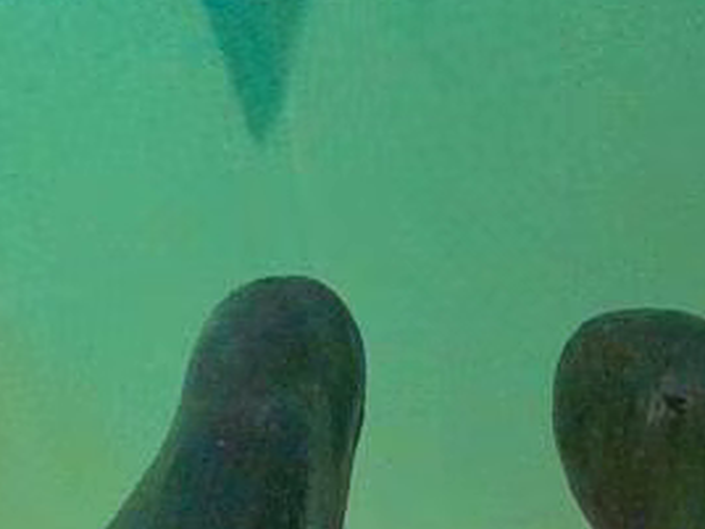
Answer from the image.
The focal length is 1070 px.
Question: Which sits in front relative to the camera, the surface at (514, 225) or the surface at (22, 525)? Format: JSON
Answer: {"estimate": "surface at (514, 225)"}

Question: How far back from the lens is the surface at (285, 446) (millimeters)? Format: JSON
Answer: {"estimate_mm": 70}

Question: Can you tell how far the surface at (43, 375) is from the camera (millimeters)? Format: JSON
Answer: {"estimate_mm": 246}

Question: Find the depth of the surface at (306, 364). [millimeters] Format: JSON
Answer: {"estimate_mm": 83}

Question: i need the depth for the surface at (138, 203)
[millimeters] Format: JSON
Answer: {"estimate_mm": 225}

